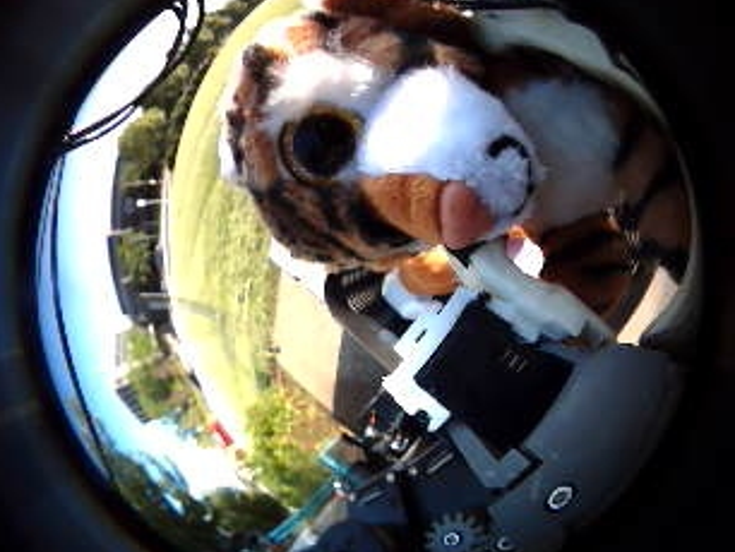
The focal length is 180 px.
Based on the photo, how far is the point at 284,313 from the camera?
58.08 inches

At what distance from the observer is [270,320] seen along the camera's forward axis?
1.63 metres

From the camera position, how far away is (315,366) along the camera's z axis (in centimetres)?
143.4

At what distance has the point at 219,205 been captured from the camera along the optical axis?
1841 millimetres

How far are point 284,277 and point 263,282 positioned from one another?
1.086ft

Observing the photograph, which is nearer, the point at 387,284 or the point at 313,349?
the point at 387,284

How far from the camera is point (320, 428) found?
1.52 metres

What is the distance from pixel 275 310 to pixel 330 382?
80.2cm

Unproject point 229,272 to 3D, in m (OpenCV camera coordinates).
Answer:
(-1.722, -0.037, 1.946)

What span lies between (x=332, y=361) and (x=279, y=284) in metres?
0.74

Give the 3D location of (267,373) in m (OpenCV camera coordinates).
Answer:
(-1.289, 1.268, 2.023)

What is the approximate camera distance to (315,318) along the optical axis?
1.27 m

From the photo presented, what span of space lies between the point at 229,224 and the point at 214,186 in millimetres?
874

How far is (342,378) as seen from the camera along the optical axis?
1303 millimetres

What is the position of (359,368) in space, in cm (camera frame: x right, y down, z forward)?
(-5.8, 64.0, 118.6)

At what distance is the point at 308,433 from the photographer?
1423mm

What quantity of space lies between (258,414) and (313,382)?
2.487ft

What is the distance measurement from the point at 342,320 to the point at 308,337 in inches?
51.28

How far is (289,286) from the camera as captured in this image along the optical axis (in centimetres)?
135.3

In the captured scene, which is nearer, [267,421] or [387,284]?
[387,284]
